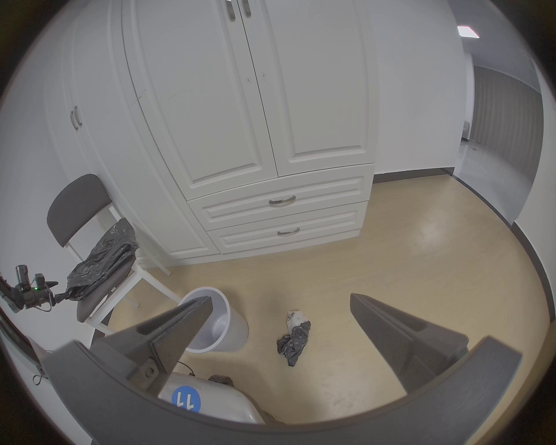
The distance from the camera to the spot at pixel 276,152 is 48 centimeters.
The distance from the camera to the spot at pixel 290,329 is 49 centimeters.
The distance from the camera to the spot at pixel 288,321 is 53 centimeters.
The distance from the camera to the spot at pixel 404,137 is 89 centimeters.
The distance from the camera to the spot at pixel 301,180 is 56 centimeters.
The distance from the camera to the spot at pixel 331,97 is 37 centimeters.
